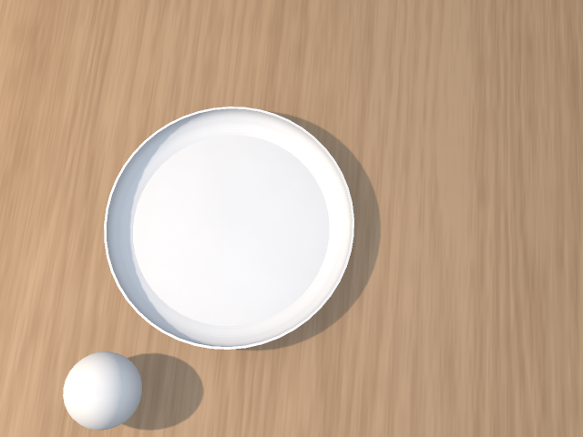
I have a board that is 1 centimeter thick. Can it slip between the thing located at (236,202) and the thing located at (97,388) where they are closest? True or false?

True.

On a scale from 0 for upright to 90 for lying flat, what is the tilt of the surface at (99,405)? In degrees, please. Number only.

65

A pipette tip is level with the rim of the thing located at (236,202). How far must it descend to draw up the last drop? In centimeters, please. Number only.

1

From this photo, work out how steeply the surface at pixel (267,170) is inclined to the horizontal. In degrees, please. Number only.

0

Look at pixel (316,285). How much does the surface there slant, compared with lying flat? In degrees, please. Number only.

24

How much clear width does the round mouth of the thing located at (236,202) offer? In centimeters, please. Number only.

14

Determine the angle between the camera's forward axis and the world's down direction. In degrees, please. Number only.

15

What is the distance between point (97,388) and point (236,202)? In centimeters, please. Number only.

13

